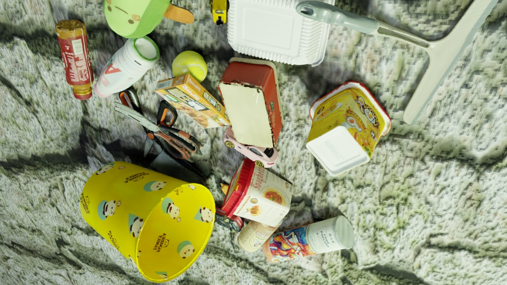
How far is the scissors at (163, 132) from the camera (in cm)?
82.6
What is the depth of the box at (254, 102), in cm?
64.5
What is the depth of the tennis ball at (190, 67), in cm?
68.4
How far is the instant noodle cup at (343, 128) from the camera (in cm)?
60.0
